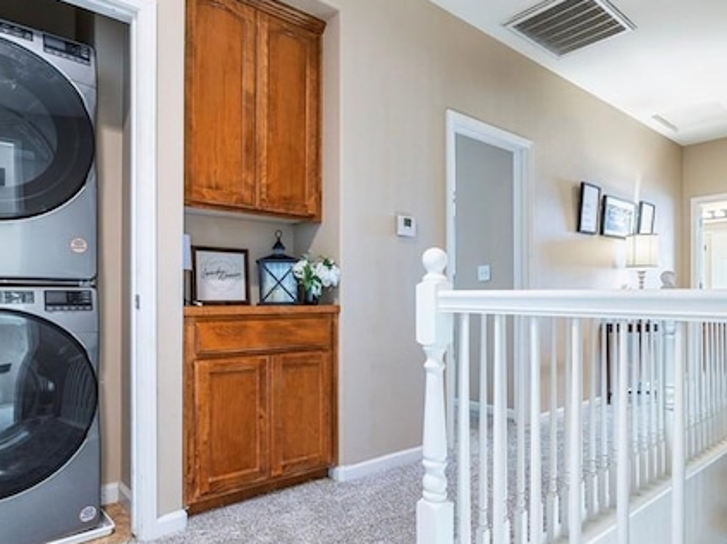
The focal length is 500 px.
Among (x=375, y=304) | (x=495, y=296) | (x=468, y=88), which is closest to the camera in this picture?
(x=495, y=296)

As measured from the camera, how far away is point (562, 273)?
14.0ft

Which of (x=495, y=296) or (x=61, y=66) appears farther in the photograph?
(x=61, y=66)

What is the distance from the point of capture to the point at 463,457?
1404mm

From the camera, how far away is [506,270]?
4058mm

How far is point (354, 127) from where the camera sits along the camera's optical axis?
2803mm

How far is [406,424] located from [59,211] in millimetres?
2025

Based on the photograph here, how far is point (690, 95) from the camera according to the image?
4.48m

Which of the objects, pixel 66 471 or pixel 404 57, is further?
pixel 404 57

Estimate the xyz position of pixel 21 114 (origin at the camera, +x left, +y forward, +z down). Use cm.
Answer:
(131, 205, -60)

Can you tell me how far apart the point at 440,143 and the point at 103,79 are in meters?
1.87

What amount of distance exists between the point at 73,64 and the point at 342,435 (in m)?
2.06

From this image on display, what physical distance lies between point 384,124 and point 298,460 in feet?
6.25

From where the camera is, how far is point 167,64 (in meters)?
2.20

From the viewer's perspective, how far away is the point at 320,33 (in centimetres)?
288

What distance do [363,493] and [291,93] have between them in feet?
6.89

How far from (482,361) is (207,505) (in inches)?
57.8

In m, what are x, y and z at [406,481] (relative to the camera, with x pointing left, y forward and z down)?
(-0.23, 2.55, 1.11)

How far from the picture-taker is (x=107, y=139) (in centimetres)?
254

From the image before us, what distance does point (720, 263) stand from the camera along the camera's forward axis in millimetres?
7567

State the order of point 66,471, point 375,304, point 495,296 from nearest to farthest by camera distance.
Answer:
point 495,296, point 66,471, point 375,304

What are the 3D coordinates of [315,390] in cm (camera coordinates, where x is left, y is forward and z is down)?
(24, 259, 62)

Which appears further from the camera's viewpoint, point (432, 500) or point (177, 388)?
point (177, 388)
